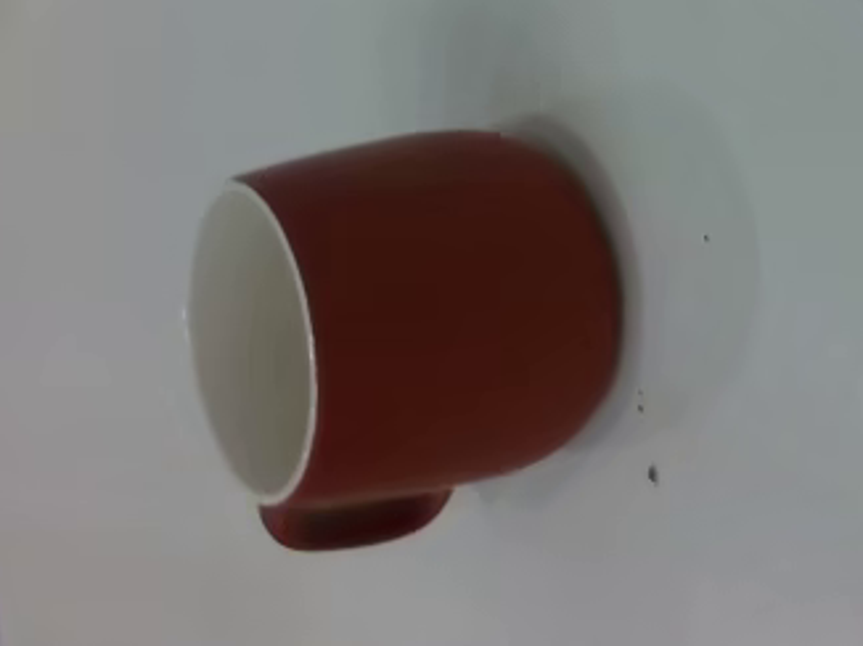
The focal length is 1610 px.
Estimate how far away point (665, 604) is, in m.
0.410
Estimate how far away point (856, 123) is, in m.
0.344
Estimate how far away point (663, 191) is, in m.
0.397
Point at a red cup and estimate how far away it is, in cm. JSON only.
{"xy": [408, 308], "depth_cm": 37.2}
